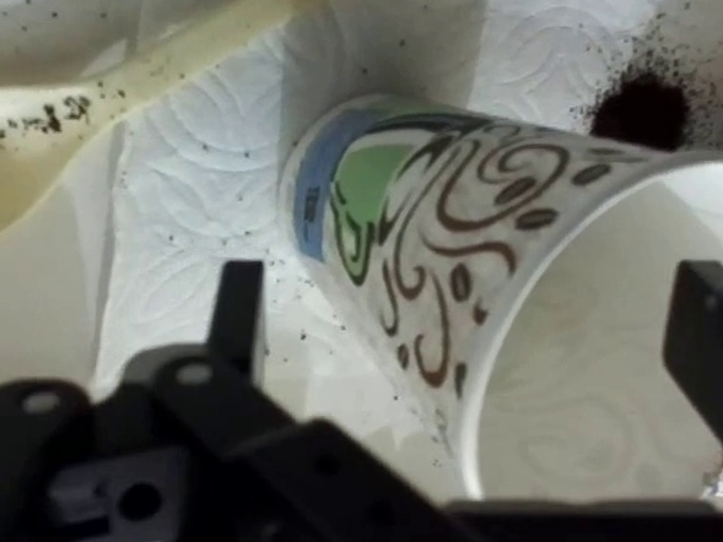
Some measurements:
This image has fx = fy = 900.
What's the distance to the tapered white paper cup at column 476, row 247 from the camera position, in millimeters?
170 millimeters.
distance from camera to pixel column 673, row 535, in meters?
0.097 meters.
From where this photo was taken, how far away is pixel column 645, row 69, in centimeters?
29.8 centimeters.
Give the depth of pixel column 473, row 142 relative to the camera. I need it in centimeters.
19.7 centimeters.
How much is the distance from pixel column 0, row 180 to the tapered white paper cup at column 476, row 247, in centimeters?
11.9 centimeters.
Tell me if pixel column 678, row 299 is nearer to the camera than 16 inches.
Yes.
